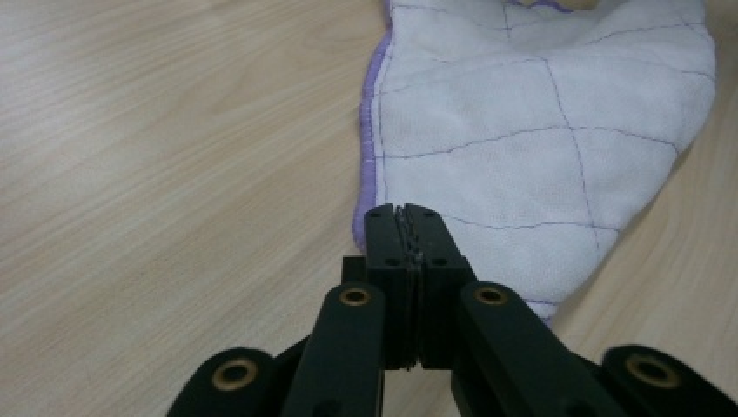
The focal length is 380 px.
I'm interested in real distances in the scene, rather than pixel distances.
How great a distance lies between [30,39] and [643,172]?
0.324 metres

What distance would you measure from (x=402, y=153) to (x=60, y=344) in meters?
0.143

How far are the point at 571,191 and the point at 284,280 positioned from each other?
4.83 inches

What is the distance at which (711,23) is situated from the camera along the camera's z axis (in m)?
0.294

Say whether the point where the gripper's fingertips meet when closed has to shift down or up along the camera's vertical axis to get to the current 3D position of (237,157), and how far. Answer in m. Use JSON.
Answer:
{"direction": "up", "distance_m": 0.029}

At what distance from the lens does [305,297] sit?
0.431 ft

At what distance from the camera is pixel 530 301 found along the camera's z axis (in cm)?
12.7

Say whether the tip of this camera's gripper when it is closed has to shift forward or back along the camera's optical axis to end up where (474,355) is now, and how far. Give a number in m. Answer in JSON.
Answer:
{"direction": "back", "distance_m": 0.050}

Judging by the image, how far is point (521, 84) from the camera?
188mm

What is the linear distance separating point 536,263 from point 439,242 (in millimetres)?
66

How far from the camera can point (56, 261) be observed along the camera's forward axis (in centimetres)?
13.1

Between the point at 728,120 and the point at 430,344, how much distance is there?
10.14 inches

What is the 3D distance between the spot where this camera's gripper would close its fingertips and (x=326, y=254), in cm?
4.2

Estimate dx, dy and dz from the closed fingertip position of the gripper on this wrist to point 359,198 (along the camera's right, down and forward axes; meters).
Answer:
(-0.014, -0.010, 0.049)

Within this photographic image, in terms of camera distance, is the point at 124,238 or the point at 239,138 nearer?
the point at 124,238

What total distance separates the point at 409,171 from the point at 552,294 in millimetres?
76

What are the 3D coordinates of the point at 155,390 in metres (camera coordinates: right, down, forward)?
(-0.062, 0.054, 0.110)

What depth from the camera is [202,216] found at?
0.488 ft

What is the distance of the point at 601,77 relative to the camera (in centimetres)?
18.6

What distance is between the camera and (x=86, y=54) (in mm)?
205

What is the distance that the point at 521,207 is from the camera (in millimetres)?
155

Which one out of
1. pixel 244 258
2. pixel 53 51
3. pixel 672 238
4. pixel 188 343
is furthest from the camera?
pixel 53 51

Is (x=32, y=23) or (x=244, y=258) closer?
(x=244, y=258)

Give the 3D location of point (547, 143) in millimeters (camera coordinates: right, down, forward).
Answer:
(82, -29, 170)

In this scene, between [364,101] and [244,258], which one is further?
[364,101]

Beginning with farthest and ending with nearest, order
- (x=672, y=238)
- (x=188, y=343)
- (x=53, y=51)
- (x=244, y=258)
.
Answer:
(x=53, y=51) > (x=672, y=238) > (x=244, y=258) > (x=188, y=343)

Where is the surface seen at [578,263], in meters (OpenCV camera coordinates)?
(0.077, 0.020, 0.137)
